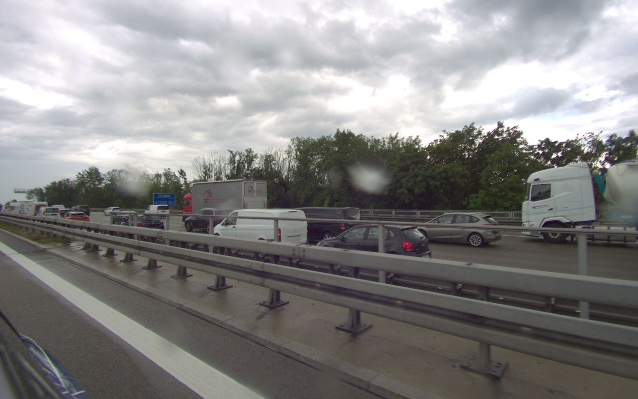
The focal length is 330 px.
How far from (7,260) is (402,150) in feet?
131

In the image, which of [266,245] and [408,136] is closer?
[266,245]

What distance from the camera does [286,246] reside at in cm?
1304

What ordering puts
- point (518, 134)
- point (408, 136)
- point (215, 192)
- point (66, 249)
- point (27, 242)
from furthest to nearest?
point (408, 136) > point (518, 134) > point (215, 192) > point (27, 242) > point (66, 249)

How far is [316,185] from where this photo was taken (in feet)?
225

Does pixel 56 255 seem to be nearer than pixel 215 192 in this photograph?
Yes

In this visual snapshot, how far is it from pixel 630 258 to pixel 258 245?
13.7m

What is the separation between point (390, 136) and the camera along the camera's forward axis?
149 ft

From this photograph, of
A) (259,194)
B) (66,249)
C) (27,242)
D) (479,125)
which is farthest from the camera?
(479,125)

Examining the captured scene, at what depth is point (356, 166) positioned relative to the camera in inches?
1895

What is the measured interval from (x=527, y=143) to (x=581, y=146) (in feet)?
16.4

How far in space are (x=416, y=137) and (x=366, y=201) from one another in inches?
439

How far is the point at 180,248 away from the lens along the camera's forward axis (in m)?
12.4

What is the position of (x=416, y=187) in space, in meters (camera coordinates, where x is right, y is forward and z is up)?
(10.12, 32.70, 1.06)

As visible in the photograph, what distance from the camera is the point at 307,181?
7051cm

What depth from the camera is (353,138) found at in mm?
45850

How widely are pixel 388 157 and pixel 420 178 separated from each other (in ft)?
33.2

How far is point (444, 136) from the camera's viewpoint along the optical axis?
41293 millimetres

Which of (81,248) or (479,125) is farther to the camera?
(479,125)

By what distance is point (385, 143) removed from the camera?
40673mm

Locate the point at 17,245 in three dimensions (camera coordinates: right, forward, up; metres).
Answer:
(-10.57, 11.81, -1.64)

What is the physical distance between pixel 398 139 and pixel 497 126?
12.3m

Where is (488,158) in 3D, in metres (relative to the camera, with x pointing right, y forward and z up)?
(17.29, 32.84, 3.86)
